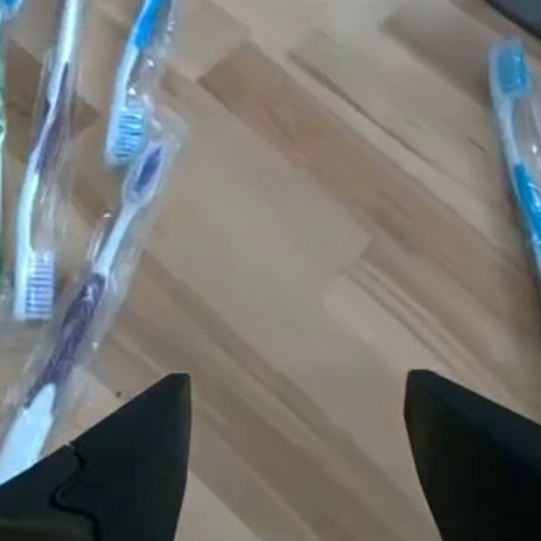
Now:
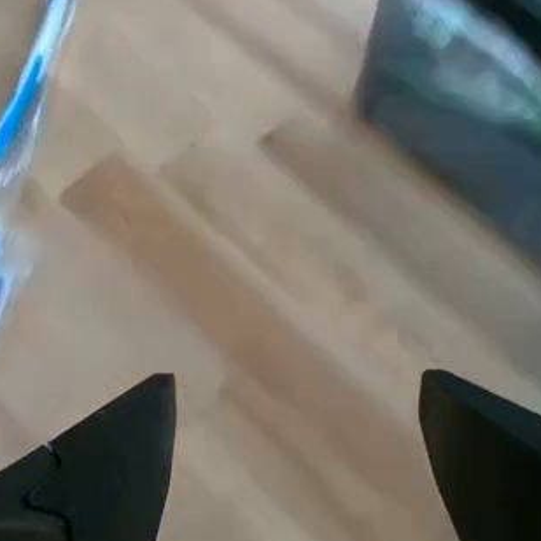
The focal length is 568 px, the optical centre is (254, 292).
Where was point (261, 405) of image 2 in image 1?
[404, 264]
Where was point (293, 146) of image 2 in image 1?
[416, 27]
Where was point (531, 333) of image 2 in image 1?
out of view
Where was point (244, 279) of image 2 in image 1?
[378, 151]
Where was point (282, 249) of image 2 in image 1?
[413, 123]
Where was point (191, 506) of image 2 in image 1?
[345, 353]
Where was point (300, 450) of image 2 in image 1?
[444, 304]
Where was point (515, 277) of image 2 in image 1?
out of view
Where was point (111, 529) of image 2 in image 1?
on the gripper
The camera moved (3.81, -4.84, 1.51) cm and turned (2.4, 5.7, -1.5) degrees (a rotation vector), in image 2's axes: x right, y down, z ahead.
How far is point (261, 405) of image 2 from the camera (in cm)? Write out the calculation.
Same point in image 1: (404, 264)
Lens distortion: small
Corrected for the turn = (404, 264) rotated by (-2.4, -5.7, 1.5) degrees = (345, 291)
Shift in y = 291 − 405 = -114 px
Pixels from centre = 291 − 292 = -1 px
Depth = (focal length × move down − pixels from centre × move ahead) / shift = (568 × (-4.84) − (-1) × 1.51) / (-114) = (-2749.12 − (-1.51)) / (-114) = -2747.61 / (-114) = 24.1 cm
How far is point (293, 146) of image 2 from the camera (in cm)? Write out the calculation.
Same point in image 1: (416, 27)
Lens distortion: small
Corrected for the turn = (416, 27) rotated by (-2.4, -5.7, 1.5) degrees = (360, 65)
Shift in y = 65 − 146 = -81 px
Pixels from centre = 65 − 292 = -227 px
Depth = (focal length × move down − pixels from centre × move ahead) / shift = (568 × (-4.84) − (-227) × 1.51) / (-81) = (-2749.12 − (-342.77)) / (-81) = -2406.35 / (-81) = 29.7 cm
